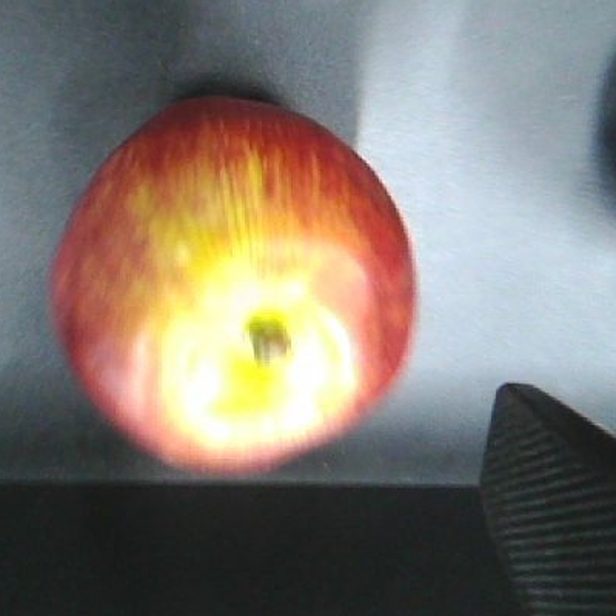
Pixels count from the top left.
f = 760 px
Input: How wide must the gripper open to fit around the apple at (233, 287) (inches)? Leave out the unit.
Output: 2.7
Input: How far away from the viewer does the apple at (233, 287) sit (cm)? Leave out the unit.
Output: 12.8
